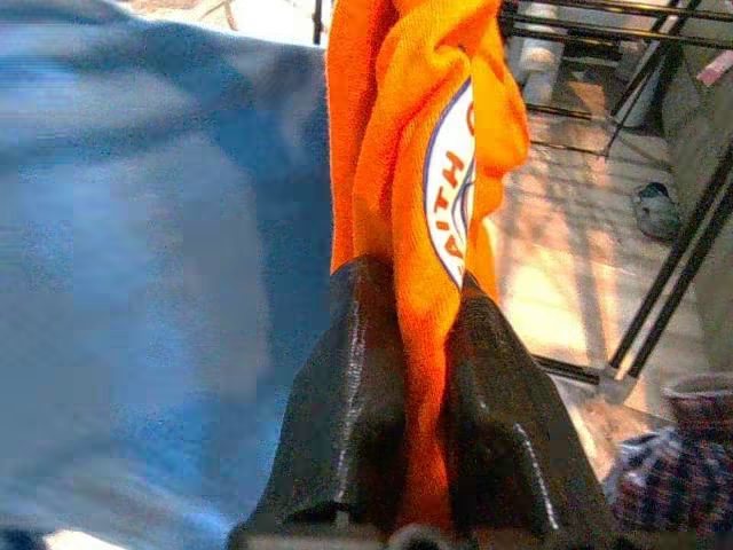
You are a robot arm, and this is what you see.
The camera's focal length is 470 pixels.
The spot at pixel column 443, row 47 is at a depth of 7.2 centimeters.
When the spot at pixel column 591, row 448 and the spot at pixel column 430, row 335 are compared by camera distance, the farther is the spot at pixel column 591, row 448.
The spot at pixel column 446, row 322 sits 6.5 centimeters from the camera.
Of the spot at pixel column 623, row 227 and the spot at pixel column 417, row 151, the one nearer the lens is the spot at pixel column 417, row 151.
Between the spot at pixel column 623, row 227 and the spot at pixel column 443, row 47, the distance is 110.6 centimeters.
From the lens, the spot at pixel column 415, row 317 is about 6.5 centimeters away.
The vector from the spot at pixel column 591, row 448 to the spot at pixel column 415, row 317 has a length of 87.5 centimeters.
